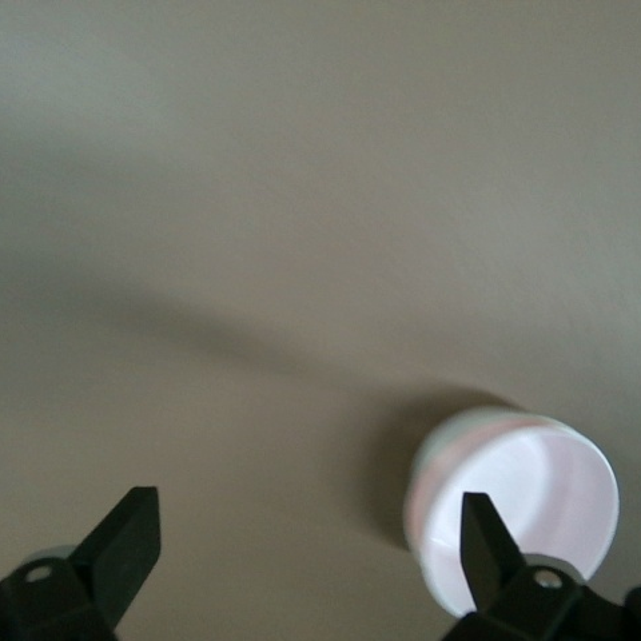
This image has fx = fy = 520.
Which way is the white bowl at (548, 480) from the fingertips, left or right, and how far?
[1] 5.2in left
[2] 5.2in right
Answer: 2
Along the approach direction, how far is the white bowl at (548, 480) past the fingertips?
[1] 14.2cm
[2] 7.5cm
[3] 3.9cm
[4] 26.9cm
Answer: 1
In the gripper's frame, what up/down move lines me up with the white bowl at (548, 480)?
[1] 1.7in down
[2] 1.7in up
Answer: 1
